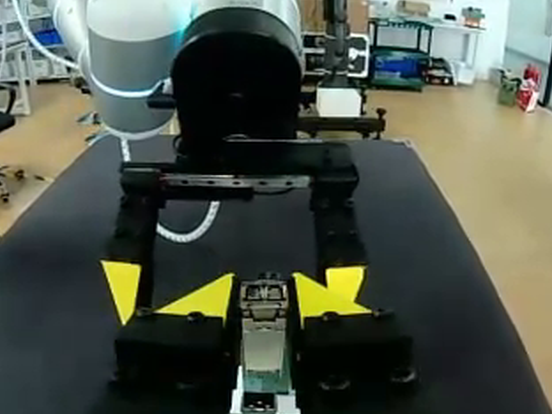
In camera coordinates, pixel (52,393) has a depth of 27.8 cm.
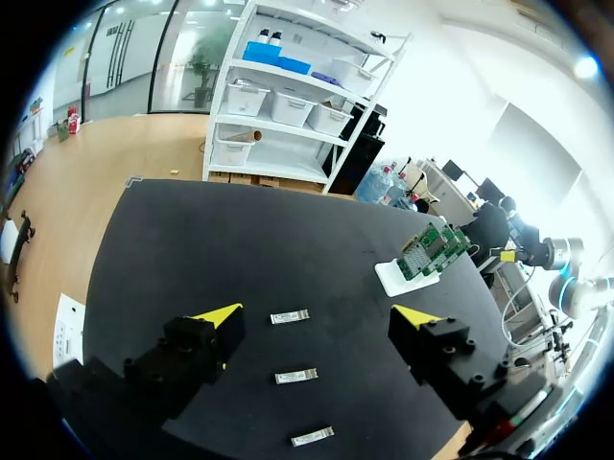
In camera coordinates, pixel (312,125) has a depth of 147.1 cm.
